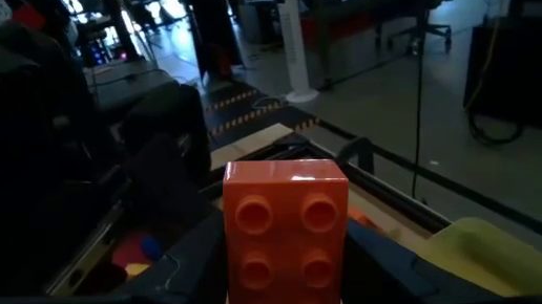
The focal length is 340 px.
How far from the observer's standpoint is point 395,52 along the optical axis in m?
3.78

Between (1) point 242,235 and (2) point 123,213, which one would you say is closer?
(1) point 242,235

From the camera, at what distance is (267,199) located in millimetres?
86

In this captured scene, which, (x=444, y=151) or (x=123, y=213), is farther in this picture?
(x=444, y=151)

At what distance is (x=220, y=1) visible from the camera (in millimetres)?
3777

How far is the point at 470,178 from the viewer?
1864 mm

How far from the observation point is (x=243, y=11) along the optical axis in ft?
14.88

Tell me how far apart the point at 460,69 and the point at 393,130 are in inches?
45.70

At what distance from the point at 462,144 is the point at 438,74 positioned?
1138mm

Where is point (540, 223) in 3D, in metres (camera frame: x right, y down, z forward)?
(1.171, 0.316, 1.534)

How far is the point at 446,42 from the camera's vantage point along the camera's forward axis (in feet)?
11.57

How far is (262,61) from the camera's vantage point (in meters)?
4.41

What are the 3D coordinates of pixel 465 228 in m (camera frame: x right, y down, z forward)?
(0.241, 0.095, 0.433)

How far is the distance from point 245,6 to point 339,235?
4.81 m

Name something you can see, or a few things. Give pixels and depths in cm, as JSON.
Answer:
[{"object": "orange studded brick", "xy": [286, 243], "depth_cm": 8.8}]

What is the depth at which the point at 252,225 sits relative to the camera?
3.41 inches

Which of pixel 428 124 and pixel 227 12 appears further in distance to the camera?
pixel 227 12

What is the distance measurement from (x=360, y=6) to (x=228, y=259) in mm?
3418
